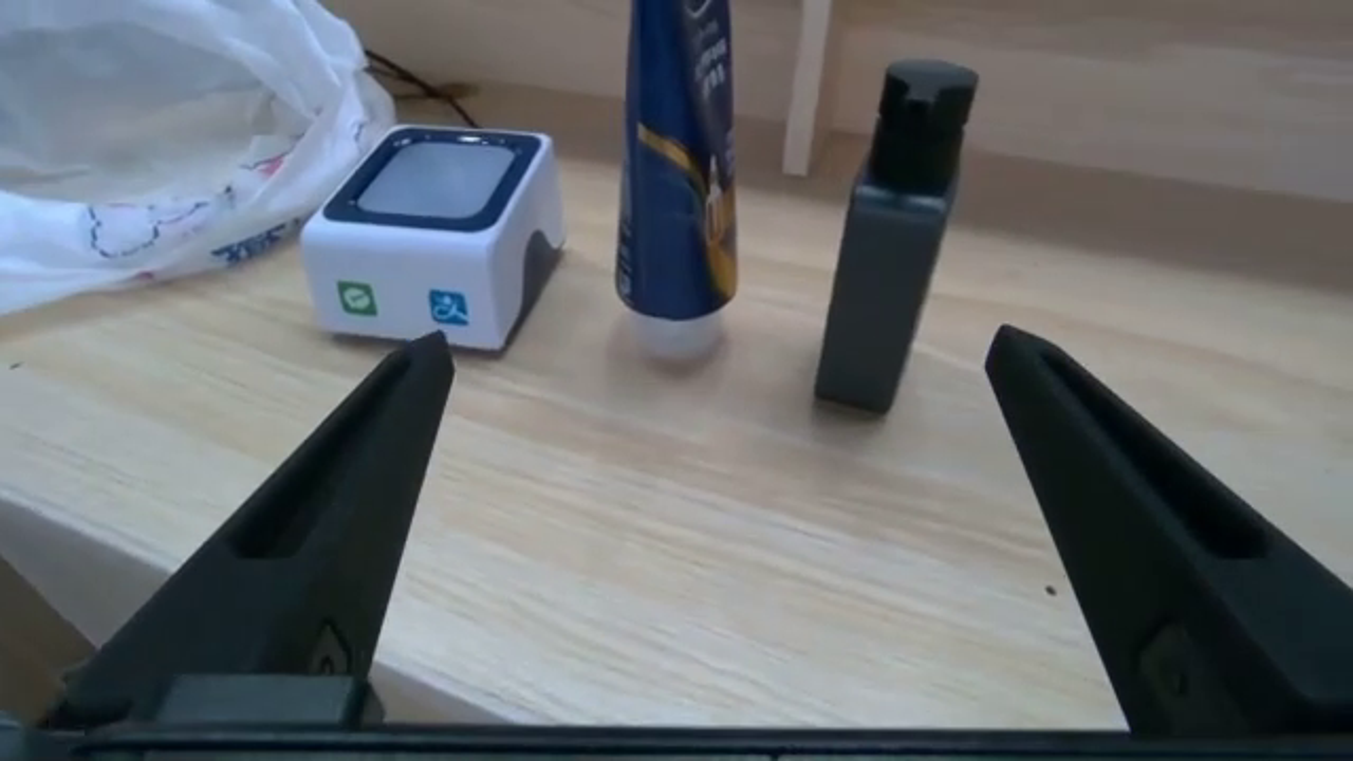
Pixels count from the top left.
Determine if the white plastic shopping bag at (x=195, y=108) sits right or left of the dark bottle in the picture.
left

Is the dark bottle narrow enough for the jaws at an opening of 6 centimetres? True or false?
true

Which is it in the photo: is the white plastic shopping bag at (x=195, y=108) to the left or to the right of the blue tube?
left

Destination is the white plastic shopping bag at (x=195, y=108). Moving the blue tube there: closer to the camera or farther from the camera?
farther

